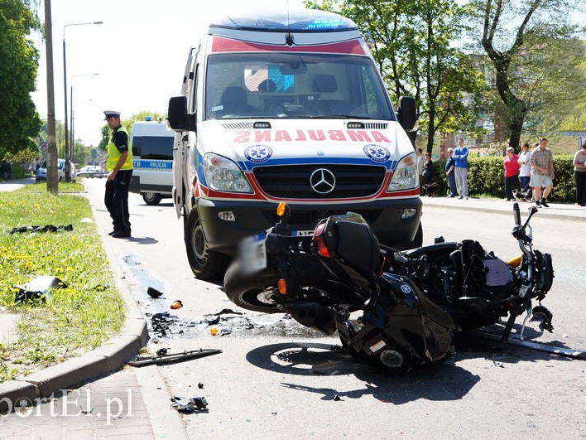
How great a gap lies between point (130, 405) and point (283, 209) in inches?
58.6

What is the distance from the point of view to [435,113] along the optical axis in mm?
45783

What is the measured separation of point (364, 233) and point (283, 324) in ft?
5.82

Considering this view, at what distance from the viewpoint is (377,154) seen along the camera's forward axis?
24.6 ft

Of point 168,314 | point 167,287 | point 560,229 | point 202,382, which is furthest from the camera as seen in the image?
point 560,229

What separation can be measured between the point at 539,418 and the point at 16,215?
1386 cm

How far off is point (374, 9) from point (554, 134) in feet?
56.0

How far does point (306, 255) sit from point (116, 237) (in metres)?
9.03

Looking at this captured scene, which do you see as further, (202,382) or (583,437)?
(202,382)

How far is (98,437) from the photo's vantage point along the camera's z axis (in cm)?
390

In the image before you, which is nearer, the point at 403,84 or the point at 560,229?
the point at 560,229

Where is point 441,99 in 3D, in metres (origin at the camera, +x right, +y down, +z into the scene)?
(8.22, -6.64, 45.53)

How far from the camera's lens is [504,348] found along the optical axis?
18.6 feet

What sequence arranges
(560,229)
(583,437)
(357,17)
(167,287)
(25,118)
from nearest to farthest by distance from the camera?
1. (583,437)
2. (167,287)
3. (560,229)
4. (357,17)
5. (25,118)

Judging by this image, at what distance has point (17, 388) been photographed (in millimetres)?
4358

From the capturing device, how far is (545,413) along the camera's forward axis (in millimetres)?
4246

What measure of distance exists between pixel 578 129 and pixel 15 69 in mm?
45552

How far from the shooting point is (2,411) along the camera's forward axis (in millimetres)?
4229

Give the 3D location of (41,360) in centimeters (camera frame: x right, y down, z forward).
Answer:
(-151, 84, 496)

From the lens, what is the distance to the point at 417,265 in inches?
220

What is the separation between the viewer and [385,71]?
45.4m

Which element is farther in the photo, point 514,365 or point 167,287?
point 167,287

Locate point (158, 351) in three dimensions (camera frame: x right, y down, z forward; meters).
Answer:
(-0.91, 0.89, 5.60)
